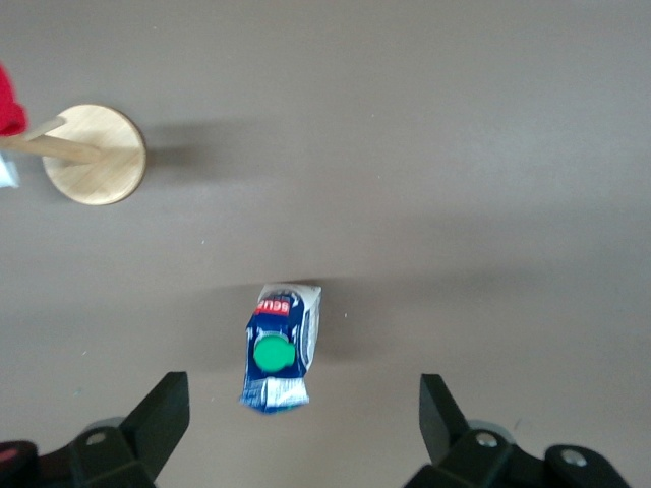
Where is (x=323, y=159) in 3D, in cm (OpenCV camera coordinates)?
(-0.6, -11.6, 51.4)

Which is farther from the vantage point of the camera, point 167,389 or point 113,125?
point 113,125

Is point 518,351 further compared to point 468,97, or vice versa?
point 518,351

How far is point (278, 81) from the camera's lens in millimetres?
500

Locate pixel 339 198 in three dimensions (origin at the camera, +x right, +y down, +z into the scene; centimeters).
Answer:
(1.4, -6.5, 52.1)

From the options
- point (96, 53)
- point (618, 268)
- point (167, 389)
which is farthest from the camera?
point (618, 268)

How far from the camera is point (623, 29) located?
1.654ft

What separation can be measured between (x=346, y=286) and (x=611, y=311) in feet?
1.240

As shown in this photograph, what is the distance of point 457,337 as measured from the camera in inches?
21.65

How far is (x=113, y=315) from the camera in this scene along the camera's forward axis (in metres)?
0.533

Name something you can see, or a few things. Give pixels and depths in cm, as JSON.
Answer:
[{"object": "milk", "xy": [280, 349], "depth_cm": 34.8}, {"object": "disc", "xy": [97, 156], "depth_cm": 49.1}]

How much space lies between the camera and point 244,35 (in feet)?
1.613

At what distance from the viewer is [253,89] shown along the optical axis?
19.69 inches

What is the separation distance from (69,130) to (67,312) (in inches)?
9.47

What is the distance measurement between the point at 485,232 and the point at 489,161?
9.5 cm

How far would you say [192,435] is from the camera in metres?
0.560

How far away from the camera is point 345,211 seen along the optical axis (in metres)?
0.523

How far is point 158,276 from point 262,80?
291 mm
